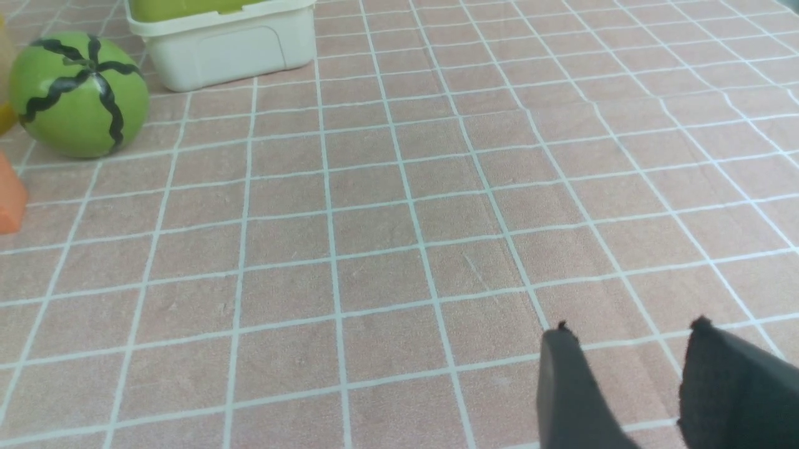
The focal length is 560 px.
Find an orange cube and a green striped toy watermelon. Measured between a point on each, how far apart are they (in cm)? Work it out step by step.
Orange cube: at (9, 199), depth ~ 32.0 cm
Green striped toy watermelon: at (78, 93), depth ~ 33.2 cm
Difference in the image plane ~ 7.0 cm
Depth difference = 33.2 - 32.0 = 1.2 cm
Straight-line distance = sqrt(difference in the image plane**2 + depth difference**2) = sqrt(7.0**2 + 1.2**2) = 7.1 cm
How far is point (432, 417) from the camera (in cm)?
22.8
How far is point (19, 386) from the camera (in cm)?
25.6
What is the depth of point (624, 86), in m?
0.403
